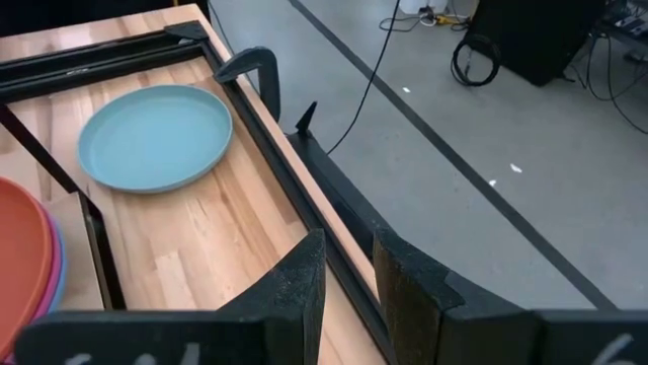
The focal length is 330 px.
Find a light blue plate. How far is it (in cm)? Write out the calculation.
Pixel: (158, 137)
Edge pixels: (79, 138), (231, 138)
Span in the image = 231 - 79 = 152 px
Physical span ~ 18.6 cm
Depth = focal length * physical span / span in the image = 330 * 18.6 / 152 = 40.4 cm
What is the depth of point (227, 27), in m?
2.182
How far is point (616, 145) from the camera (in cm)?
173.4
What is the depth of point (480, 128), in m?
1.737
